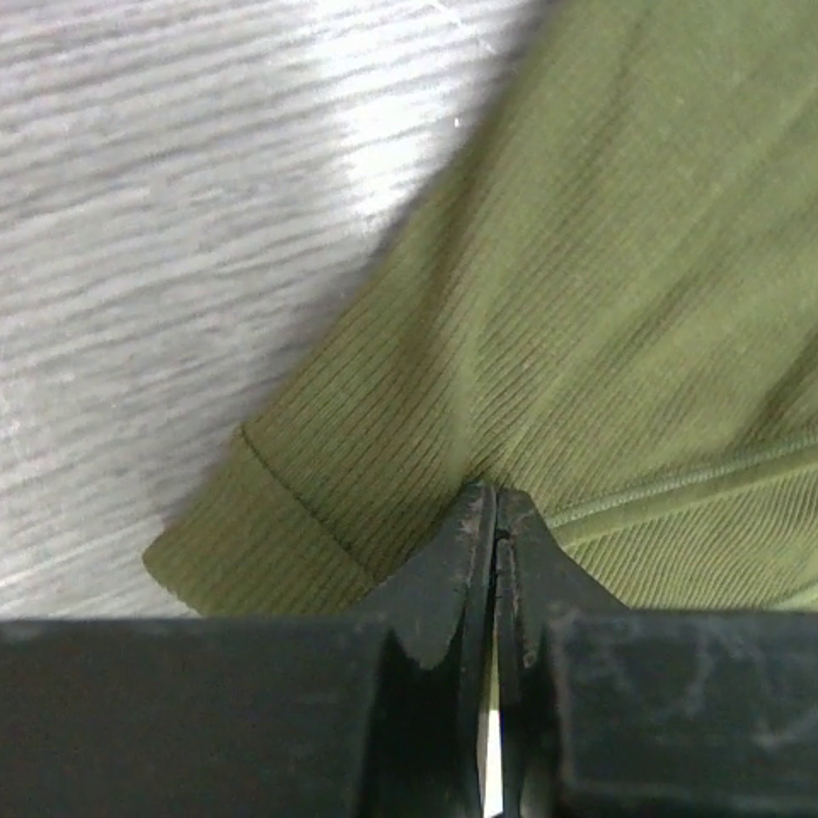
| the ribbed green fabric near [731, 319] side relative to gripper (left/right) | right |
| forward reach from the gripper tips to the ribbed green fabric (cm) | 4 |
